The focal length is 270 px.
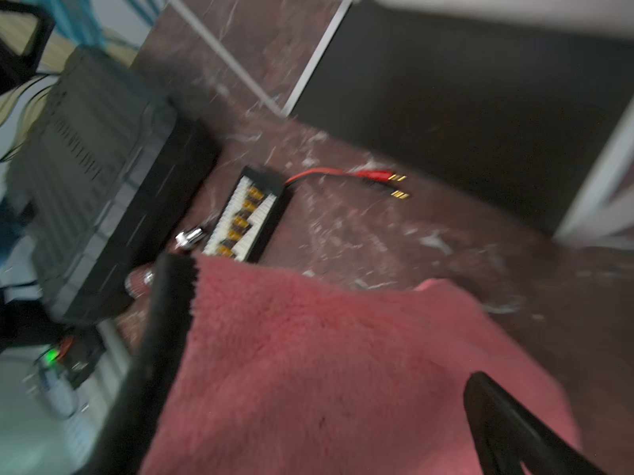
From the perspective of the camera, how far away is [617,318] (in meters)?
0.159

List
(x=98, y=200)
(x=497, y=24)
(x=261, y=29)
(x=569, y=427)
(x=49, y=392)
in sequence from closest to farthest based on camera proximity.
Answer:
(x=569, y=427) → (x=497, y=24) → (x=98, y=200) → (x=261, y=29) → (x=49, y=392)

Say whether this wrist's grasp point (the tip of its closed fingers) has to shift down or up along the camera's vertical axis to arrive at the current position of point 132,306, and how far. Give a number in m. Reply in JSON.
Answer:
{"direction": "down", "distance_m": 0.039}

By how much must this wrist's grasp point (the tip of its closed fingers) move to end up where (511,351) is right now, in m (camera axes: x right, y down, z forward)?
(0.122, 0.022, 0.075)

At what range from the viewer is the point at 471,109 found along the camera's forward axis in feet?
0.721

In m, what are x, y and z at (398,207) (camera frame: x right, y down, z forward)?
(0.075, -0.026, 0.240)

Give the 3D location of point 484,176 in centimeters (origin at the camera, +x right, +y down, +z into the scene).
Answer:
(13.7, -4.7, 20.7)

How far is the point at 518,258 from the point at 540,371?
0.235 feet

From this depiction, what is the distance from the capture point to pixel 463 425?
0.107 meters

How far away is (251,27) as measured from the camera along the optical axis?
39.5cm

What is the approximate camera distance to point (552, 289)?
0.177m

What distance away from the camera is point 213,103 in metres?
0.399

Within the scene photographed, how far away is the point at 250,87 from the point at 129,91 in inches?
5.89

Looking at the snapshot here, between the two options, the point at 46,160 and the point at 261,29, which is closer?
the point at 261,29

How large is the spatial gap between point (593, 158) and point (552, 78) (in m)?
0.068

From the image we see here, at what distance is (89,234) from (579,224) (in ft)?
1.527

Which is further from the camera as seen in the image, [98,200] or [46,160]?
[46,160]

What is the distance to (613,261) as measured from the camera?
16.4cm

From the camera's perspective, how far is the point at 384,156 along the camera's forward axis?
255 mm

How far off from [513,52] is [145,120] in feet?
1.240

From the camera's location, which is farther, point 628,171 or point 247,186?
point 247,186

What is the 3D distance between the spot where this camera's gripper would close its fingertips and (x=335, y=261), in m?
0.167

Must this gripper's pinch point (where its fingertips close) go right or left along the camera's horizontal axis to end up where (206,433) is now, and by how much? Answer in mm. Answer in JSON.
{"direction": "left", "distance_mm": 32}

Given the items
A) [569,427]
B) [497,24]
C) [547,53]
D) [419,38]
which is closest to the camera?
[569,427]

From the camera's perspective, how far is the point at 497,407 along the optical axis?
0.242 ft

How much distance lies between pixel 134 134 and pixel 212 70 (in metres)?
0.166

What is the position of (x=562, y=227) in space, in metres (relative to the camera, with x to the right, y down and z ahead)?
(0.175, -0.007, 0.178)
